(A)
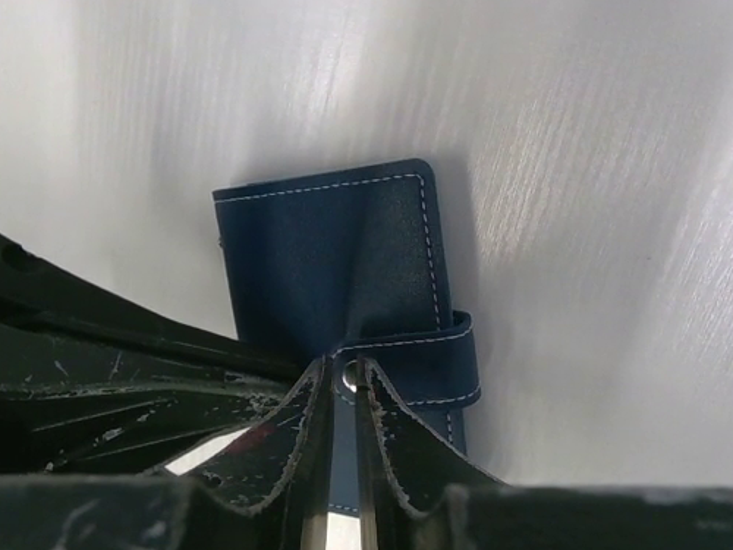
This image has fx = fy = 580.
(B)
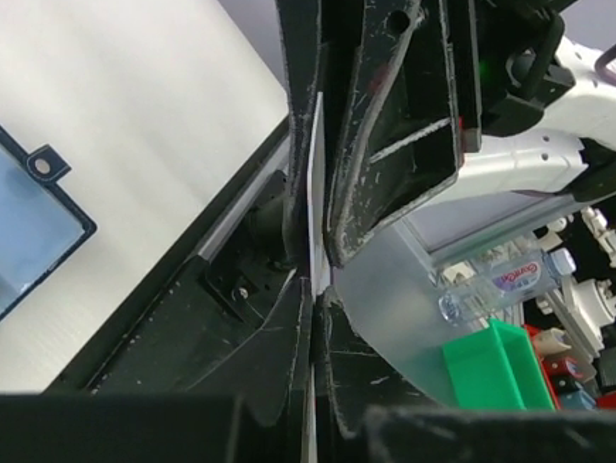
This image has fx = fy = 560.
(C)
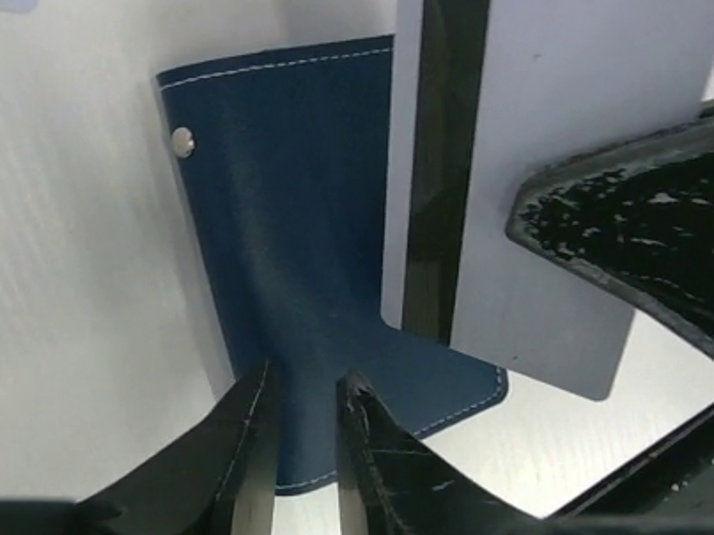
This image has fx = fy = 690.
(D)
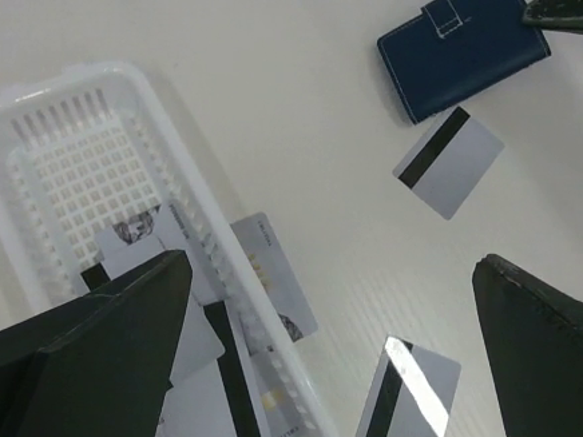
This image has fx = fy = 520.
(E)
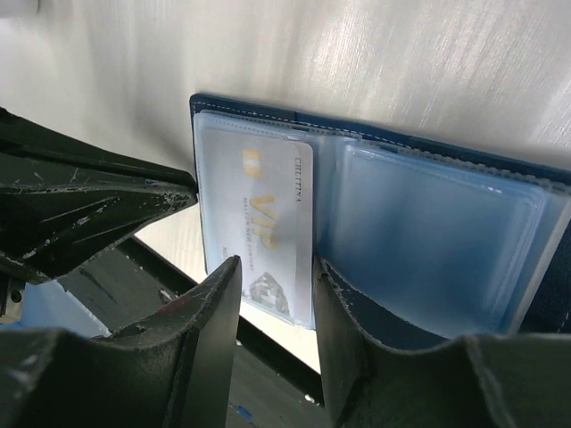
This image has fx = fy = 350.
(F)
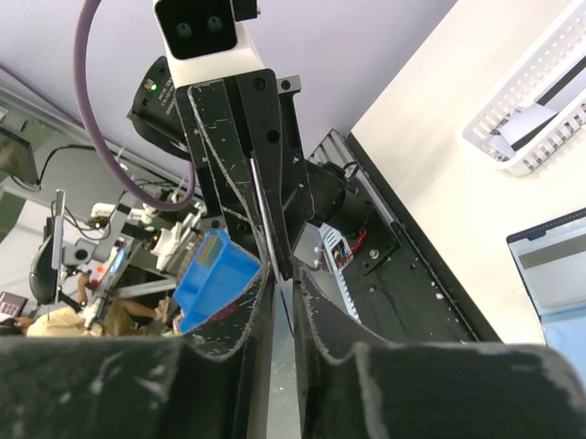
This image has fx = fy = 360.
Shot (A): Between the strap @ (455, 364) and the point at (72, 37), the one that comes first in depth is the strap @ (455, 364).
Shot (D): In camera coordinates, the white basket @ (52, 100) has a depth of 12.5 in.
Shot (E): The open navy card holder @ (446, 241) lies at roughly 4.3 in from the camera.
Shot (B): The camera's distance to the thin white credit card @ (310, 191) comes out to 6.4 in.
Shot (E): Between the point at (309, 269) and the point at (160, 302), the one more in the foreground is the point at (309, 269).
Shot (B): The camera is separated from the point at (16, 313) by 12.4 in.
